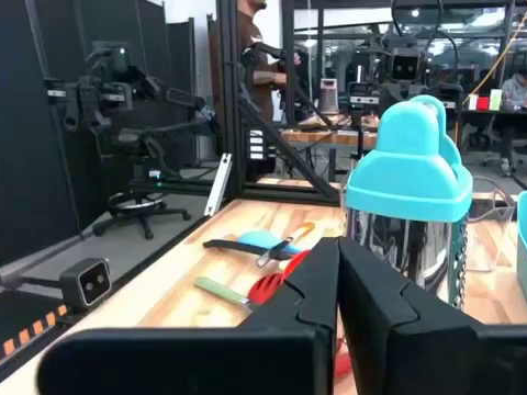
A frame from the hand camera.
L/R of the slim pale green handle at (205,283) w.r.t. gripper: left
Wrist camera up/down from the gripper's centerline toward the slim pale green handle at (205,283): down
the slim pale green handle at (205,283) z distance from camera (m): 0.487
